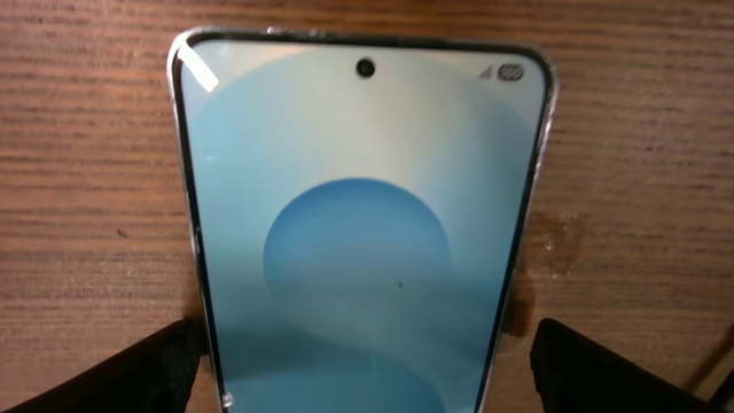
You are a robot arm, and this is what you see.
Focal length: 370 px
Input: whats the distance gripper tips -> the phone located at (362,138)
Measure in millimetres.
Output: 52 millimetres
